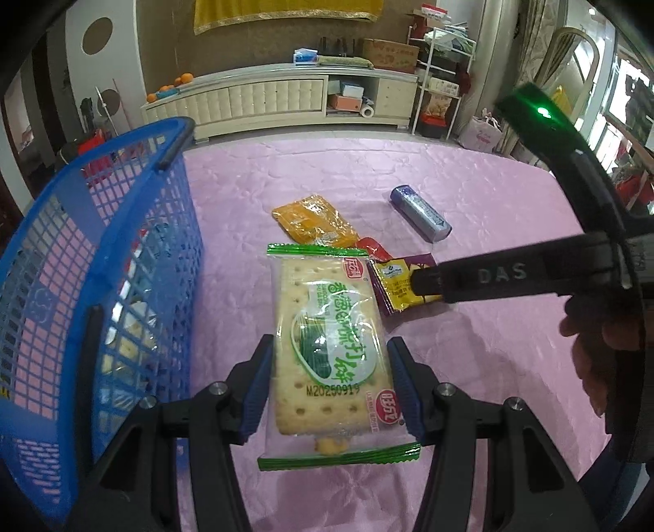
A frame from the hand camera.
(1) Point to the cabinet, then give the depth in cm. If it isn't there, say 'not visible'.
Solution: column 278, row 102, 116.4 centimeters
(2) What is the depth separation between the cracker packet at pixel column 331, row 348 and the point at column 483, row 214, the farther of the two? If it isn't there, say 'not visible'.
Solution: approx. 17.5 centimeters
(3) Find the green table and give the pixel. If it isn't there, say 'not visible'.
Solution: not visible
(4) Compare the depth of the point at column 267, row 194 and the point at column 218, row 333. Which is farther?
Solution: the point at column 267, row 194
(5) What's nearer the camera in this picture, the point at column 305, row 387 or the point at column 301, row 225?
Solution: the point at column 305, row 387
